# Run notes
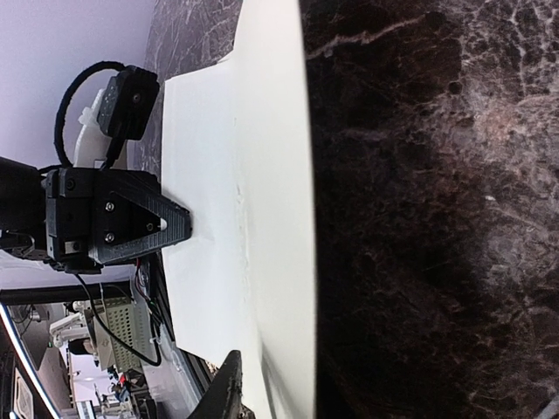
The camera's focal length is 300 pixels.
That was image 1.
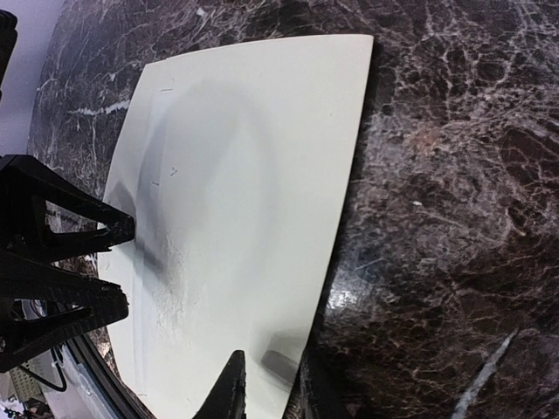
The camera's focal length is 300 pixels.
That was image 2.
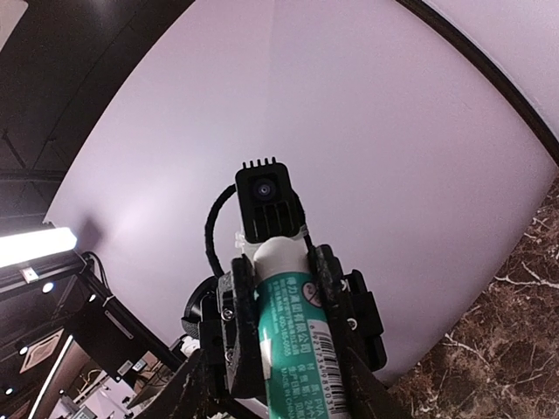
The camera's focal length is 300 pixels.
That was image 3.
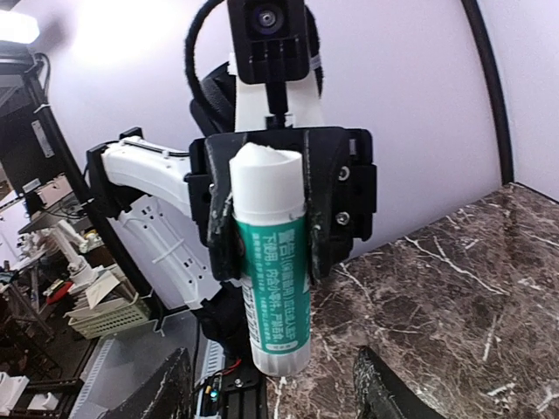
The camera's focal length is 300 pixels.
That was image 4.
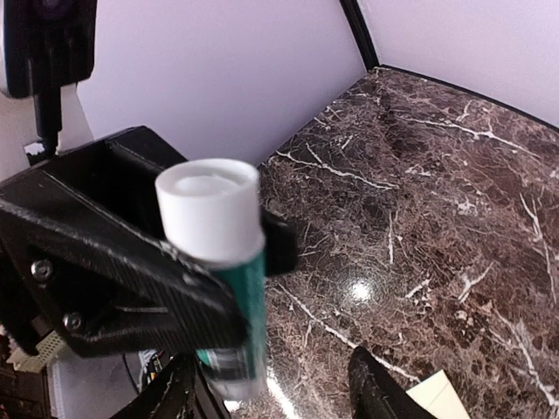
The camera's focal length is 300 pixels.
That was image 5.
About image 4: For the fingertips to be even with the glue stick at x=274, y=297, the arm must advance 0.008 m.
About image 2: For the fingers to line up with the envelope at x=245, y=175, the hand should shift 0.010 m to the left.
